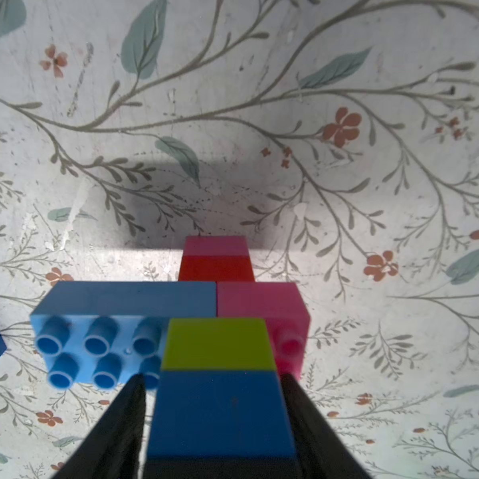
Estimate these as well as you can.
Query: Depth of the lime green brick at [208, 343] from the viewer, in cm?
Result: 7.9 centimeters
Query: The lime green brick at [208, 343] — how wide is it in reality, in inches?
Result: 0.6 inches
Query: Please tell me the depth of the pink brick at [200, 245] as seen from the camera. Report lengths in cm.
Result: 13.3 centimeters
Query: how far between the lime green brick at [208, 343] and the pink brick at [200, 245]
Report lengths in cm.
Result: 6.0 centimeters
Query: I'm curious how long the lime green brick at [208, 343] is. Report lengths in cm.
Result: 3.1 centimeters
